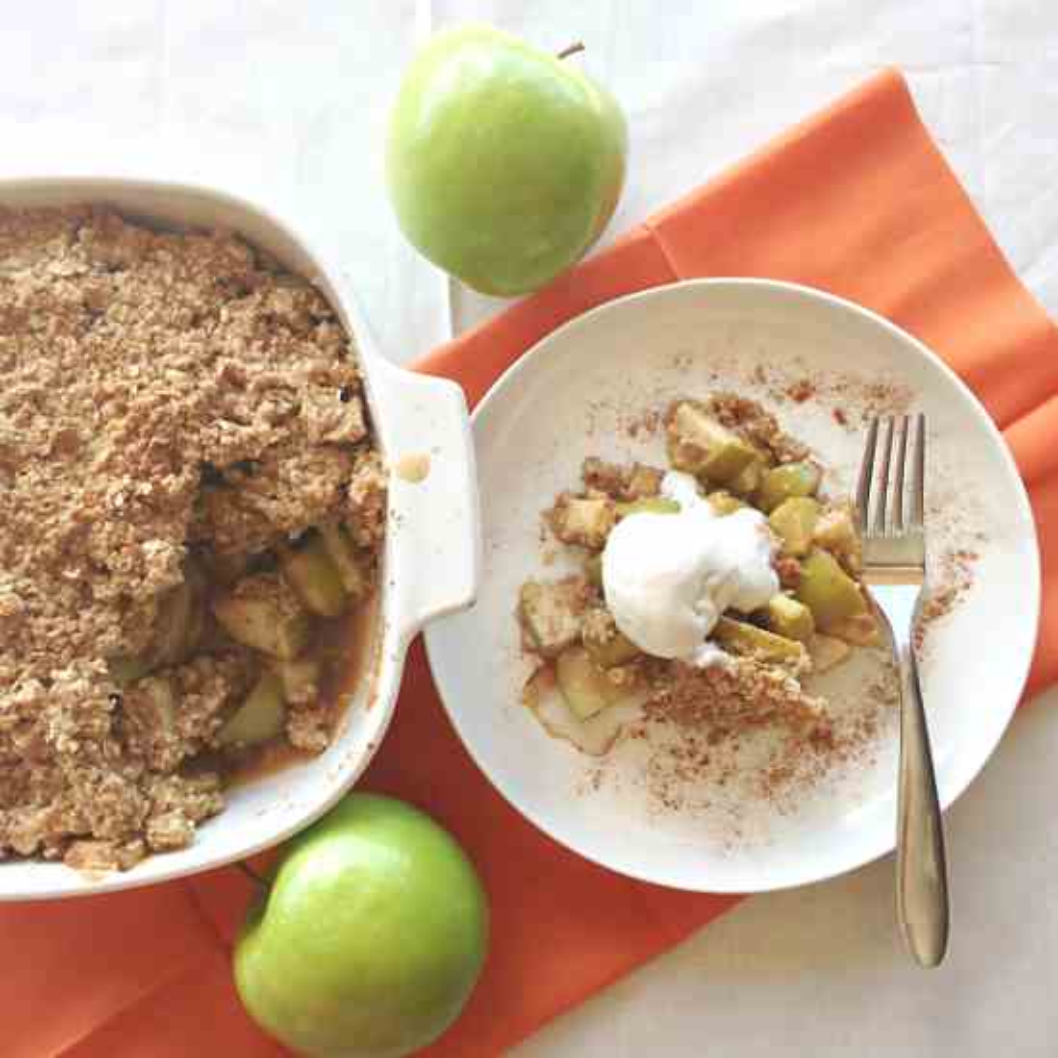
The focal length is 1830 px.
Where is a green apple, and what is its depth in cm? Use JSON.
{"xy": [503, 160], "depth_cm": 56.8}
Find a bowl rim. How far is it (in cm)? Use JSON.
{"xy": [830, 304], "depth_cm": 60.9}
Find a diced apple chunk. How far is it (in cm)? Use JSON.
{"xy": [264, 616], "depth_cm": 57.8}
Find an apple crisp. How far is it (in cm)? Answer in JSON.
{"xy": [733, 631], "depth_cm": 60.1}
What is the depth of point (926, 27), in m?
0.646
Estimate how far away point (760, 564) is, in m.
0.597
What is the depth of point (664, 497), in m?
0.614
